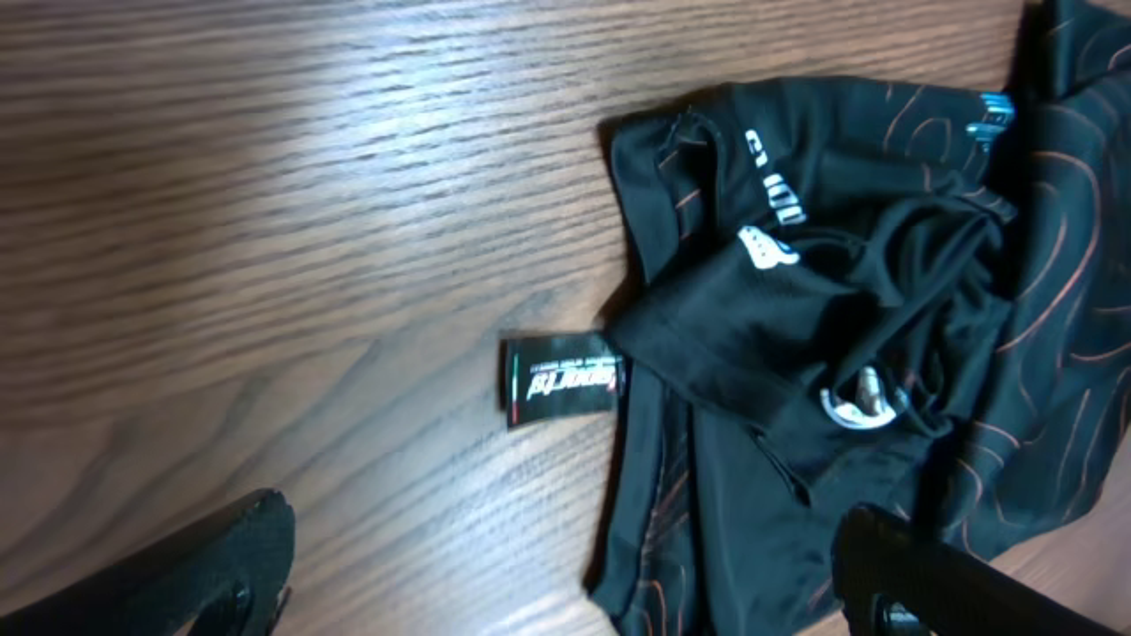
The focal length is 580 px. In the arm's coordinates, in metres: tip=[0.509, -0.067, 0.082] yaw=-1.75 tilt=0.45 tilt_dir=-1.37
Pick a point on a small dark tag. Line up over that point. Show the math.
Small dark tag: at (562, 368)
Going straight down, the gripper lands at: (443, 352)
Gap right in the image: about 0.038 m
Gap up in the image: about -0.009 m
Image right, in the arm's axes = (cos(yaw), sin(yaw)) = (cos(-1.75), sin(-1.75)) = (-0.178, -0.984)
Image up, in the arm's axes = (-sin(yaw), cos(yaw)) = (0.984, -0.178)
Move = gap right * image right + gap up * image up = 0.038 * (-0.178, -0.984) + (-0.009) * (0.984, -0.178) = (-0.016, -0.036) m
Goal = tip + move = (0.509, -0.067) + (-0.016, -0.036) = (0.493, -0.103) m
Length of the move = sqrt((-0.016)^2 + (-0.036)^2) = 0.039 m
Lined up already (within 0.02 m)? 0.039 >= 0.02, so no
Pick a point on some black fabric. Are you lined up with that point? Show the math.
Black fabric: at (964, 338)
Going straight down, the gripper lands at: (443, 352)
Gap right in the image: about 0.207 m
Gap up in the image: about -0.012 m, after correcting for the viewing angle (in raw pixels, the point is above the landing spot)
Image right, in the arm's axes = (cos(yaw), sin(yaw)) = (cos(-1.75), sin(-1.75)) = (-0.178, -0.984)
Image up, in the arm's axes = (-sin(yaw), cos(yaw)) = (0.984, -0.178)
Move = gap right * image right + gap up * image up = 0.207 * (-0.178, -0.984) + (-0.012) * (0.984, -0.178) = (-0.049, -0.202) m
Goal = tip + move = (0.509, -0.067) + (-0.049, -0.202) = (0.460, -0.269) m
Length of the move = sqrt((-0.049)^2 + (-0.202)^2) = 0.208 m
Lined up (within 0.02 m)? 0.208 >= 0.02, so no
